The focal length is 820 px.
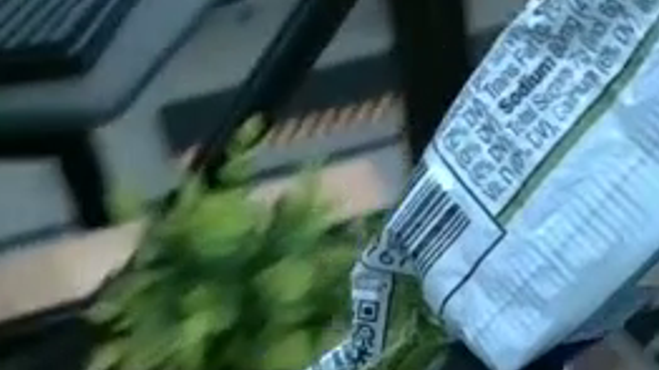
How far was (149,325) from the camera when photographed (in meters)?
0.358

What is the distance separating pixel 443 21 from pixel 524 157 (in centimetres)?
35.0

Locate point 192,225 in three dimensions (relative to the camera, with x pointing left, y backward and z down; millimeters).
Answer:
(57, -354, 17)

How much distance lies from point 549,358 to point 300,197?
0.259m

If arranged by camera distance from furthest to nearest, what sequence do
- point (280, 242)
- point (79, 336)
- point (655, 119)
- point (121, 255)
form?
point (121, 255) > point (79, 336) > point (280, 242) > point (655, 119)

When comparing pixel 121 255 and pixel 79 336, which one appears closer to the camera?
pixel 79 336

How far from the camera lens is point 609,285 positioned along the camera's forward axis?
8.7cm

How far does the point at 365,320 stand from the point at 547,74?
0.135ft

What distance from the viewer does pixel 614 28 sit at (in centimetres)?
8.9

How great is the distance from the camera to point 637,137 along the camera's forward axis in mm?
87

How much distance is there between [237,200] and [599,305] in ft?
0.846

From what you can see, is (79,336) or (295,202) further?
(79,336)

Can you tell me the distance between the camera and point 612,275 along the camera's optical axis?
3.43 inches

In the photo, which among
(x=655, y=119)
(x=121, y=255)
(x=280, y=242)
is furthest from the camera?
(x=121, y=255)

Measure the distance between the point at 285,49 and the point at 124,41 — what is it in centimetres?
41.9

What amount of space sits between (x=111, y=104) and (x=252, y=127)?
37.2cm

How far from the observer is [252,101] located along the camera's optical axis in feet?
1.357

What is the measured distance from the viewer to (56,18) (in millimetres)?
779

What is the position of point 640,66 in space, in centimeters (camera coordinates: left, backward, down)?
(-3.4, -8.7, -1.3)

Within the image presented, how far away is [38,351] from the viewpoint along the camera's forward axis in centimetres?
50.2

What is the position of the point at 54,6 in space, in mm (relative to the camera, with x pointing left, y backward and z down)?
(260, -813, -169)

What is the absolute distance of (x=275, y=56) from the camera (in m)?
0.425
